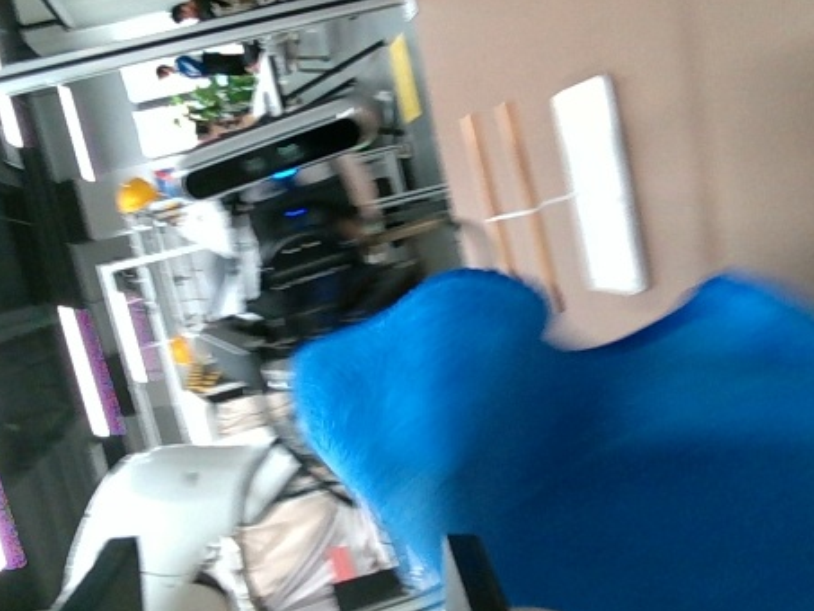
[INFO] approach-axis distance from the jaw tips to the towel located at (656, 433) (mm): 67
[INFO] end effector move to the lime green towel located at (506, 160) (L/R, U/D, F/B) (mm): lime green towel not visible
